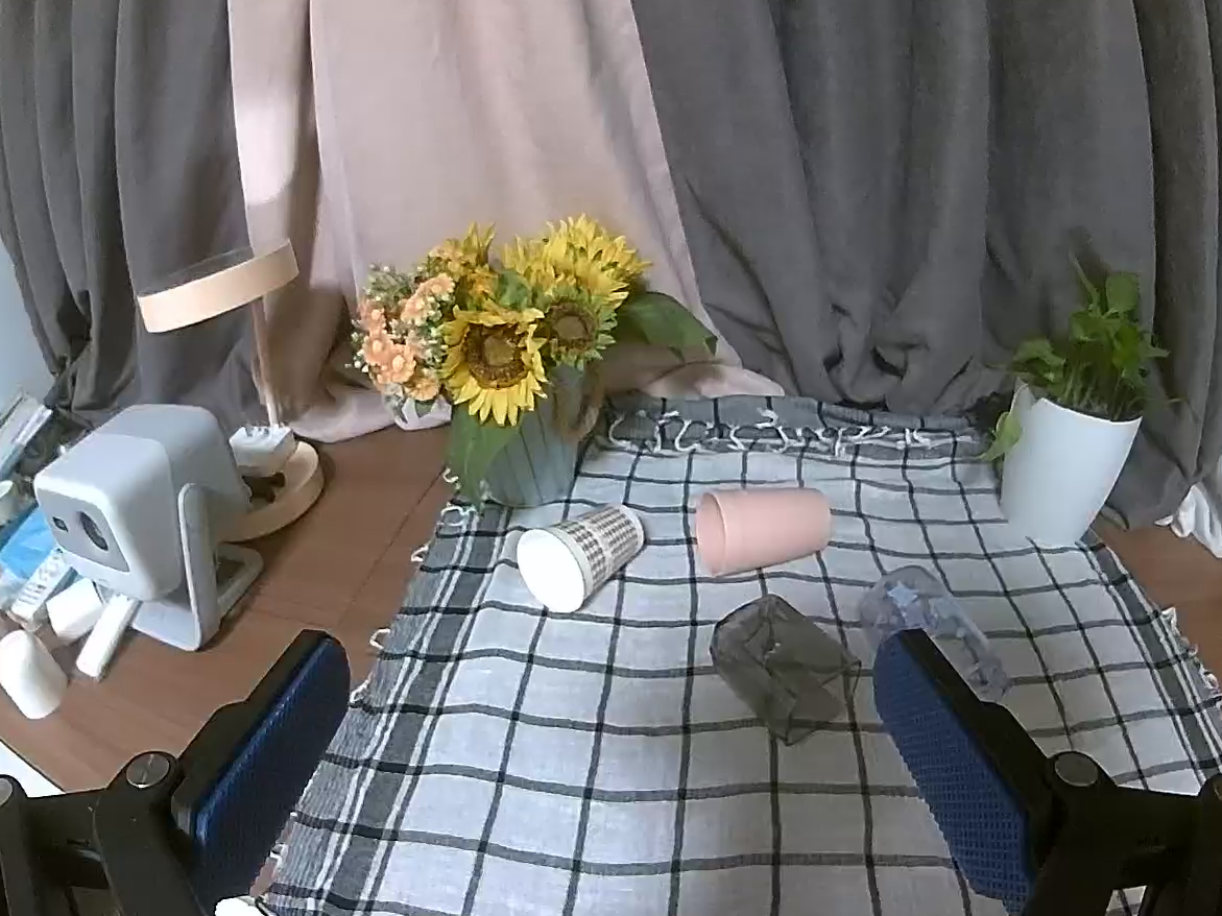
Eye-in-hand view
the pink cup near [742, 528] real-world length: 0.121 metres
true length of the white checked paper cup near [574, 556]: 0.109 metres
width of the pink cup near [742, 528] in scene: 0.065 metres
the checked cloth near [545, 820] to the white checked paper cup near [574, 556] dist: 0.204 metres
the checked cloth near [545, 820] depth value: 0.354 metres
gripper opening for the white checked paper cup near [574, 556]: 0.060 metres
